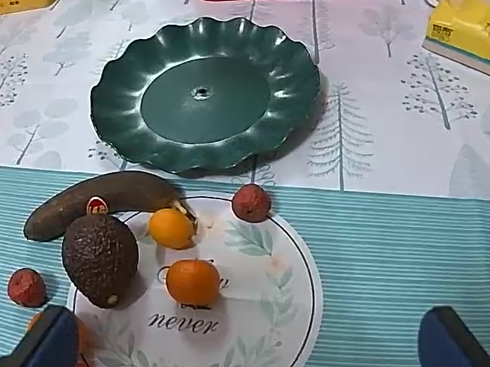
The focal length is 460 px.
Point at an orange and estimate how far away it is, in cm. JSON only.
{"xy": [194, 283], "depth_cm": 32.4}
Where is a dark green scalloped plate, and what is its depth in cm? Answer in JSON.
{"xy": [210, 94], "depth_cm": 48.7}
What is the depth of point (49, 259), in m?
0.38
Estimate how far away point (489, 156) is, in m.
0.42
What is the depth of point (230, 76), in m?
0.50
